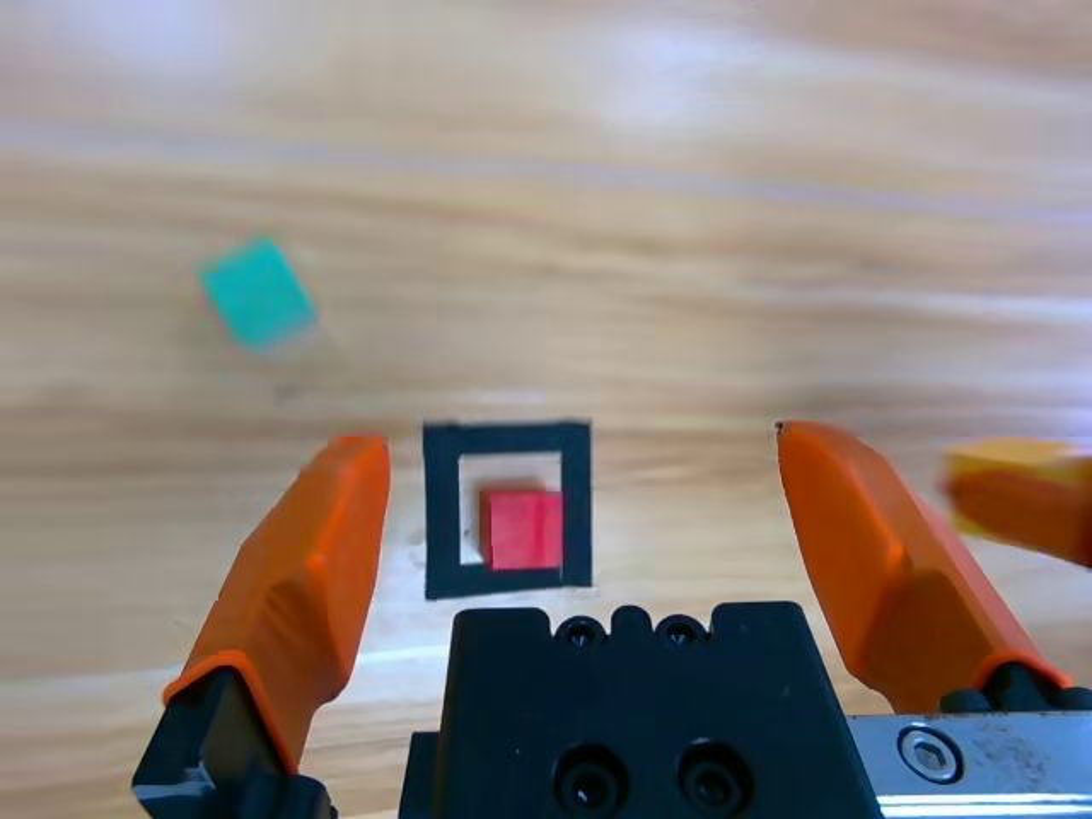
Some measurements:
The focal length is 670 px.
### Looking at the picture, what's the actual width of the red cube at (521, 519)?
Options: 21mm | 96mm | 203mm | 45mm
45mm

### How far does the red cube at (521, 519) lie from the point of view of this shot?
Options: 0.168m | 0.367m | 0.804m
0.367m

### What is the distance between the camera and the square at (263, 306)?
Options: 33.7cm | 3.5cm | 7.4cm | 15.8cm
33.7cm

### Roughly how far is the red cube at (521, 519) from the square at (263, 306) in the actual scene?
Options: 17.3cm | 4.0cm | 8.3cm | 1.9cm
17.3cm

